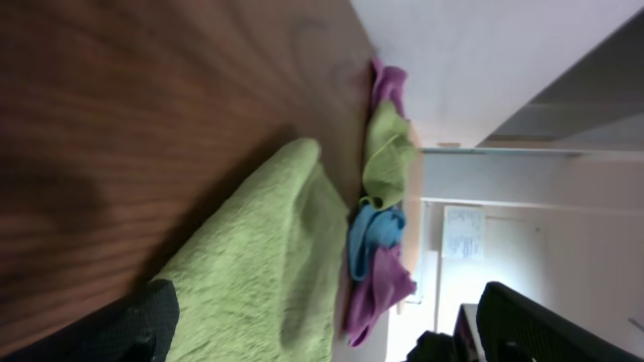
How far off are the gripper fingertips from the green cloth seen at <389, 149>, in inches?
17.6 inches

how far do I still have to push forward to be even with the blue cloth seen at <376, 227>
[inches]
14.8 inches

what sideways move puts the gripper in line with the blue cloth seen at <376, 227>, in inches?
right: 3.4 inches

